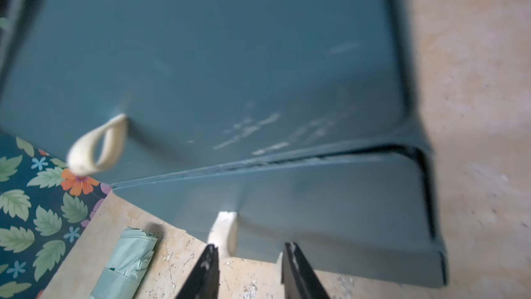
### In the wrist cam, what up/down offset separates the end effector's pointing axis from the top drawer at (238, 48) in m?
Up 0.083 m.

### What distance separates the top drawer at (238, 48) from the camera in m?
0.047 m.

